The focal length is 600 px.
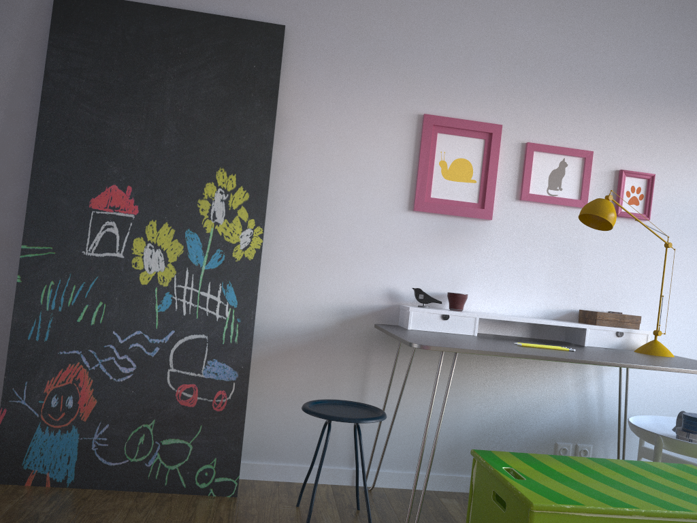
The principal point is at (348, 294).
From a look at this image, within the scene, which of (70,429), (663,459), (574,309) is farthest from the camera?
(574,309)

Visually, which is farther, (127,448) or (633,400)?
(633,400)

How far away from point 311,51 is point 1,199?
4.83ft

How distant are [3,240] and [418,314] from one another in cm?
179

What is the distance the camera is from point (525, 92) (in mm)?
2807

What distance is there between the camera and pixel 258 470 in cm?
271

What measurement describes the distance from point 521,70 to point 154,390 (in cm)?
217

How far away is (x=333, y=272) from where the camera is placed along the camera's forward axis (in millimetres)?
2726

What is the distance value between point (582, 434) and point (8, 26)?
3.14m

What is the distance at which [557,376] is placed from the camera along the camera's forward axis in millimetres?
2880

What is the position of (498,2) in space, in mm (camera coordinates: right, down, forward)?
(691, -1345, 2775)

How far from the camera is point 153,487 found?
2439 millimetres

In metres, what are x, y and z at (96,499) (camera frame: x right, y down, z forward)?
(-0.97, 0.79, 2.31)

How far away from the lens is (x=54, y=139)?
2.47m

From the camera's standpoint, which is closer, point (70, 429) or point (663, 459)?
point (70, 429)

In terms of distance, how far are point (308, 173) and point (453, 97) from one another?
0.76 meters

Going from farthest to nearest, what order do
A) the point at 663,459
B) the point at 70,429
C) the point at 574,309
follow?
the point at 574,309
the point at 663,459
the point at 70,429

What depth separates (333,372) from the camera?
9.00 feet

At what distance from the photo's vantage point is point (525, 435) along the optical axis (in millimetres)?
2872

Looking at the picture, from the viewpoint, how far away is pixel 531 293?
285cm

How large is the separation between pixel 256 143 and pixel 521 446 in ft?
6.09

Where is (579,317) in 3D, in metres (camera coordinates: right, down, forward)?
(1.09, 0.11, 2.85)
